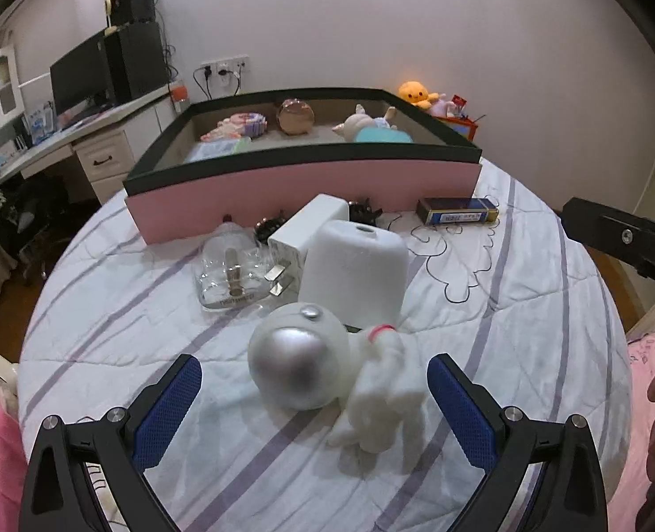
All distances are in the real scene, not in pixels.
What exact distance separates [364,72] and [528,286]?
1275mm

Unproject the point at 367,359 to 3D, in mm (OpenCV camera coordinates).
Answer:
(14, 32, 90)

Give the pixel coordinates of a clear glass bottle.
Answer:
[229, 274]

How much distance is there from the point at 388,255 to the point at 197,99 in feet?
4.769

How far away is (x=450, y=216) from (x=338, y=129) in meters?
0.156

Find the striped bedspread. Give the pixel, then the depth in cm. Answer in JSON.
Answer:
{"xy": [517, 322], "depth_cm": 14.3}

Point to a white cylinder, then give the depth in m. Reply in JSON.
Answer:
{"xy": [356, 269], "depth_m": 0.119}

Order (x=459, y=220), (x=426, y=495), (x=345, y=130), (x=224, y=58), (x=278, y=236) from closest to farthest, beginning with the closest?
(x=426, y=495) → (x=278, y=236) → (x=459, y=220) → (x=345, y=130) → (x=224, y=58)

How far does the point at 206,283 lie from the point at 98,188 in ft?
3.880

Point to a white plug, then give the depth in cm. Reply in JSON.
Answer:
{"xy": [307, 236], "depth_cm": 13.8}

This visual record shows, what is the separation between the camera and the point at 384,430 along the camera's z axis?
8.8 centimetres

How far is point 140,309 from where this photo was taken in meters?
0.141

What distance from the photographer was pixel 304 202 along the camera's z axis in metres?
0.193

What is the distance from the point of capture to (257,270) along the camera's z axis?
6.32 inches

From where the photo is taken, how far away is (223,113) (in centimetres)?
31.8

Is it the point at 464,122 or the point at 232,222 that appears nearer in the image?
the point at 232,222

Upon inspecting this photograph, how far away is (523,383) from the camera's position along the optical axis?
0.378 ft

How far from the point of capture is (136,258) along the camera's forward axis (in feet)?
0.563

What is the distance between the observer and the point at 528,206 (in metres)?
0.242

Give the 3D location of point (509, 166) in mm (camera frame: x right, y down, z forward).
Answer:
(1139, -628, 1338)

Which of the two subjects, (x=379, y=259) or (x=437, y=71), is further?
(x=437, y=71)
